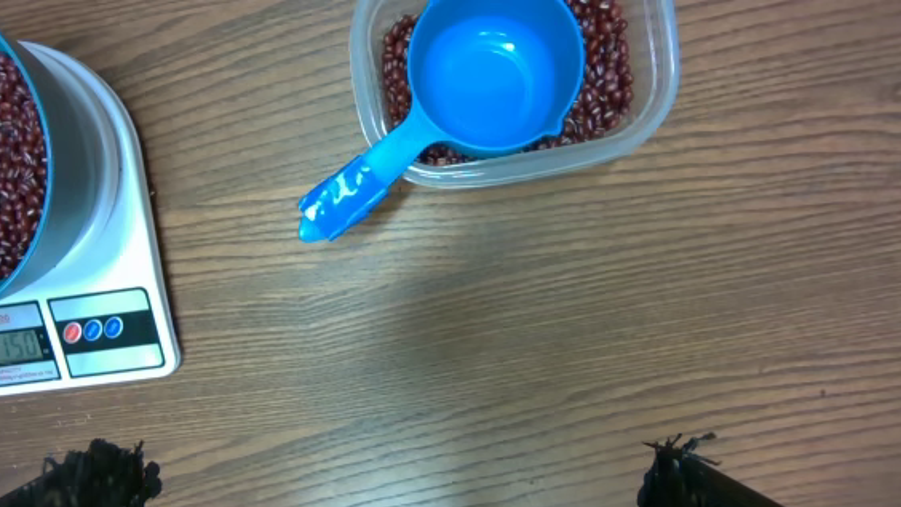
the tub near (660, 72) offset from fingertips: Right by 13 centimetres; up by 6 centimetres; forward by 21 centimetres.
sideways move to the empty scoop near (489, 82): Right by 5 centimetres.
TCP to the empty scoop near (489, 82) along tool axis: 24 centimetres.
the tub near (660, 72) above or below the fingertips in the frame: Above.
